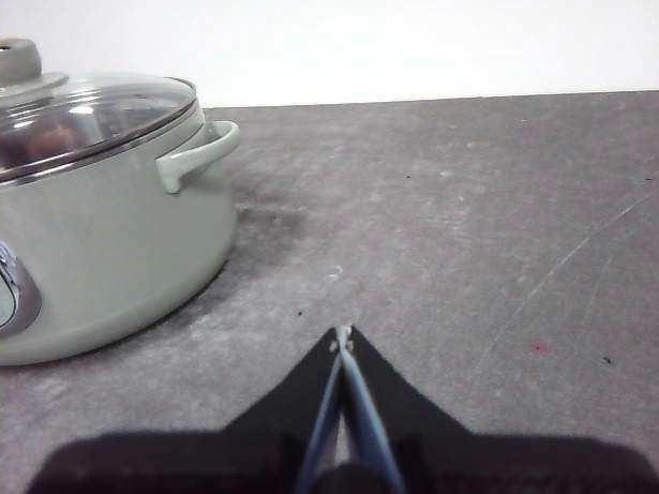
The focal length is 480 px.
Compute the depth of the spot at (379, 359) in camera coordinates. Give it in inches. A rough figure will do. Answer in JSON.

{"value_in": 4}

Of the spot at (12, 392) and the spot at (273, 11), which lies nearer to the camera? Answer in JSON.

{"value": "spot at (12, 392)"}

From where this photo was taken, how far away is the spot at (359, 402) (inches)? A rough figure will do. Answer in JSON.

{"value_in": 4}

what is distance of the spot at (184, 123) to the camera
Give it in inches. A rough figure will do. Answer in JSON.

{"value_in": 13}

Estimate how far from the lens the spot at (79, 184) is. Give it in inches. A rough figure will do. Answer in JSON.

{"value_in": 11}

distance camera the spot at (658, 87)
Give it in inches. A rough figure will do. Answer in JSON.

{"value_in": 25}

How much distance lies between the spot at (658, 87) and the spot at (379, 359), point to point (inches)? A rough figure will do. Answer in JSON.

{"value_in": 29}

